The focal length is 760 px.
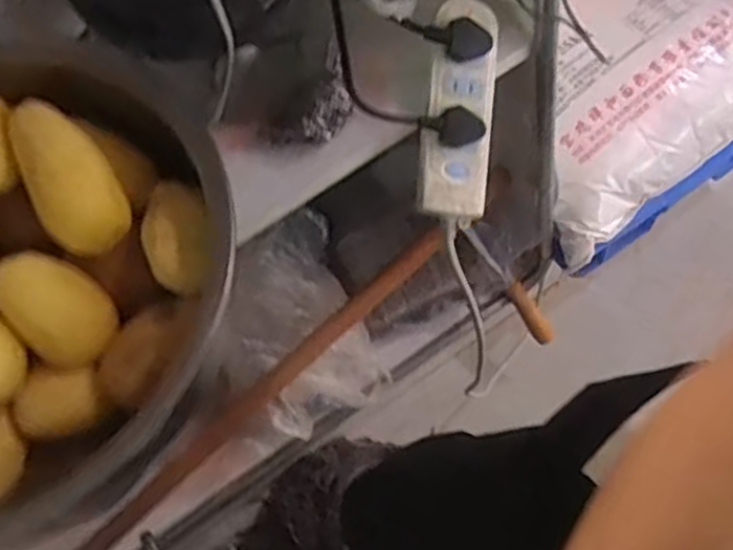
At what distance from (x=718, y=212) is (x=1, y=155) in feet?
3.40

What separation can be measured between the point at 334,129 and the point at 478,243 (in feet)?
1.25

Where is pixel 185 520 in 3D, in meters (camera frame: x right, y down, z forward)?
(-0.239, 0.336, 1.073)

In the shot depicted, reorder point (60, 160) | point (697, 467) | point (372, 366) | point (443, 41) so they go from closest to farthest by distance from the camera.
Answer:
1. point (697, 467)
2. point (60, 160)
3. point (443, 41)
4. point (372, 366)

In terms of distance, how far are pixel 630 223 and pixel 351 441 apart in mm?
537

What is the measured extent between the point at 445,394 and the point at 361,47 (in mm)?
617

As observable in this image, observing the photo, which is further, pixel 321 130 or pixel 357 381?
pixel 357 381

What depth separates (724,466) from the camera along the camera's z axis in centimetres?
36.5

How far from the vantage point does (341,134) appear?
65.6cm

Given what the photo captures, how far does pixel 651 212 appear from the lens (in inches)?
39.38

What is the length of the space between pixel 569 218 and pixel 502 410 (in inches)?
12.81

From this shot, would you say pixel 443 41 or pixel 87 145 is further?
pixel 443 41

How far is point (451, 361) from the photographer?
45.68 inches

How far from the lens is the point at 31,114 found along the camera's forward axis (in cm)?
56.7

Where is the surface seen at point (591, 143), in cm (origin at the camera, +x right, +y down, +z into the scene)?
(29.5, -17.2, 98.5)

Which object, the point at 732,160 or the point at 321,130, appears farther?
the point at 732,160

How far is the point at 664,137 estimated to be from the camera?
3.294 ft

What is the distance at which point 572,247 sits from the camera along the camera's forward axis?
1.00 metres

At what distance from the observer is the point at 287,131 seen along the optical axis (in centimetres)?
66.2

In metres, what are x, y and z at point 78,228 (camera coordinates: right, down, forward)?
(-0.186, -0.027, 0.565)

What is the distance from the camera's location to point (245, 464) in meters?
1.08

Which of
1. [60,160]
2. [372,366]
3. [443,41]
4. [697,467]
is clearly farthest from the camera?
[372,366]

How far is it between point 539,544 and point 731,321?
0.77 metres
